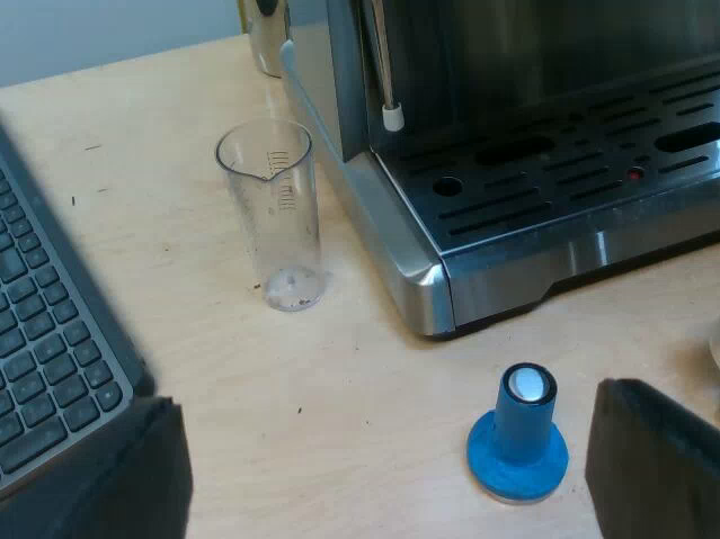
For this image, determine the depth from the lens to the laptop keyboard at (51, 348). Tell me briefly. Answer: It's 0.410 meters away.
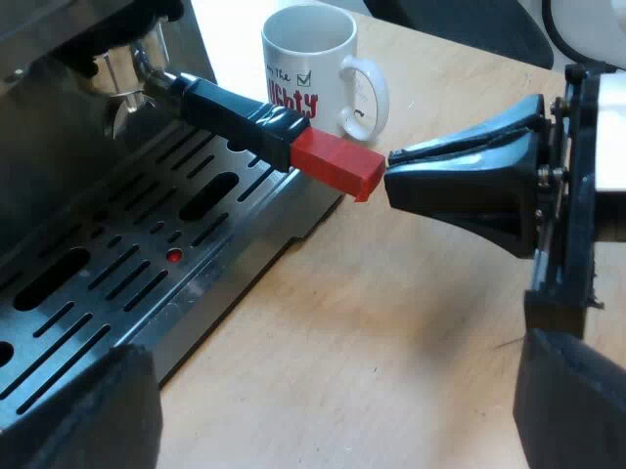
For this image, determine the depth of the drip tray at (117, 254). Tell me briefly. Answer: It's 0.391 meters away.
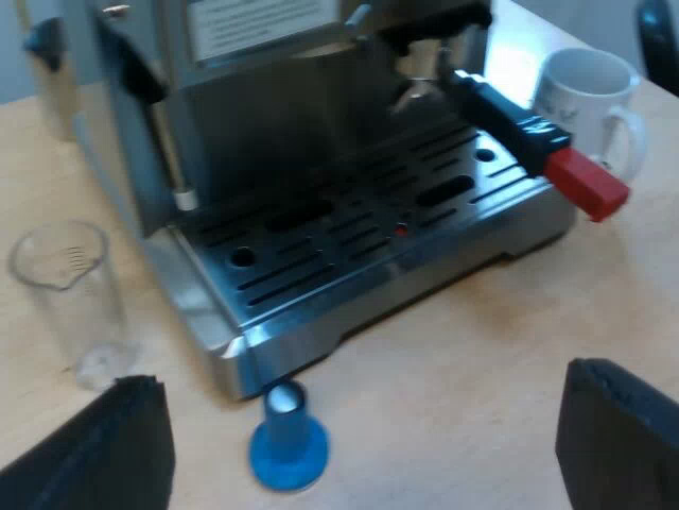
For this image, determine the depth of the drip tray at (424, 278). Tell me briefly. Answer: It's 0.466 meters away.
